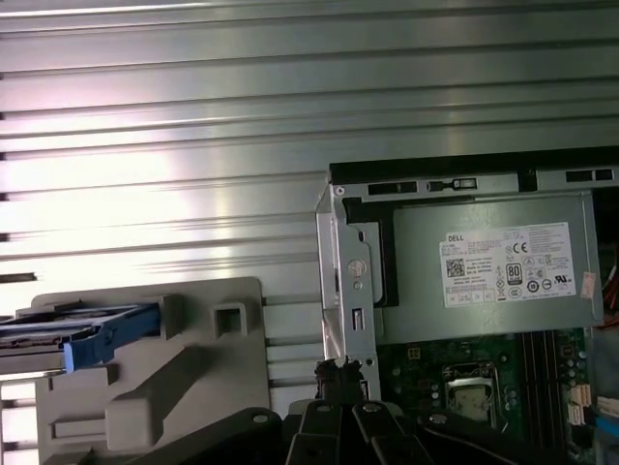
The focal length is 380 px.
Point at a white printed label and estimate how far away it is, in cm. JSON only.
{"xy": [513, 263], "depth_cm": 21.9}
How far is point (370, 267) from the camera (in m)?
0.202
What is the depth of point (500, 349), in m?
0.359
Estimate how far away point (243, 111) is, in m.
0.377
